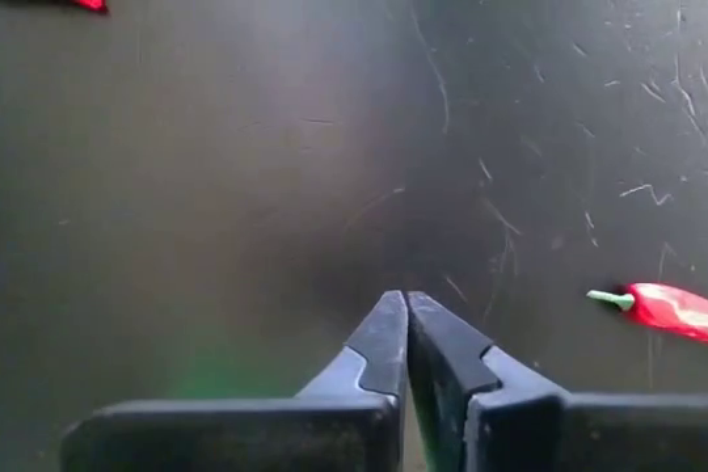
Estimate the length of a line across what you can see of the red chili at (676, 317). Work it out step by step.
Actual size: about 1.5 cm
Endpoints: (672, 332), (686, 292)
Apparent size = sqrt((686 - 672)^2 + (332 - 292)^2) = 42 px
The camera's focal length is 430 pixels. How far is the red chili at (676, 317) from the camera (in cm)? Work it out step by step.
Depth = focal length * actual size / apparent size = 430 * 1.5 / 42 = 15.4 cm
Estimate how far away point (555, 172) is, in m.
0.154
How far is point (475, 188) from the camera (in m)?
0.154
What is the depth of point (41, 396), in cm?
15.6
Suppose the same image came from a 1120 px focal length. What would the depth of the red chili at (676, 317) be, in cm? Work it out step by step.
Depth = focal length * actual size / apparent size = 1120 * 1.5 / 42 = 40.0 cm
